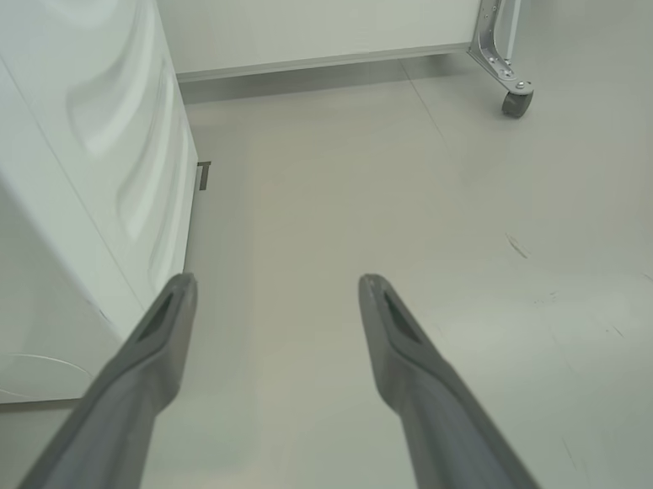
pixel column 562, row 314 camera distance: 54 cm
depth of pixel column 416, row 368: 8 cm
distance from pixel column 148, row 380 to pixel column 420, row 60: 113 cm
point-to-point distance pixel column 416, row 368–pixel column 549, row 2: 156 cm
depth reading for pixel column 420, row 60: 108 cm
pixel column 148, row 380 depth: 7 cm
